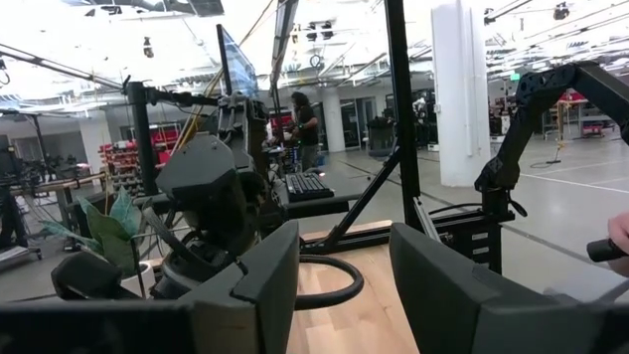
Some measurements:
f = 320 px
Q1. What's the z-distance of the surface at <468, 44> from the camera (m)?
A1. 3.207 m

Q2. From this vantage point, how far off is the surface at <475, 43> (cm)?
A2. 322.7 cm

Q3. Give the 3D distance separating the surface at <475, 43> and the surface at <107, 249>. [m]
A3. 3.621 m

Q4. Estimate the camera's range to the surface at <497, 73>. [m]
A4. 4.775 m

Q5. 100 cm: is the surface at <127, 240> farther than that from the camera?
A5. No

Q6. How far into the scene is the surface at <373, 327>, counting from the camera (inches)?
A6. 17.2 in

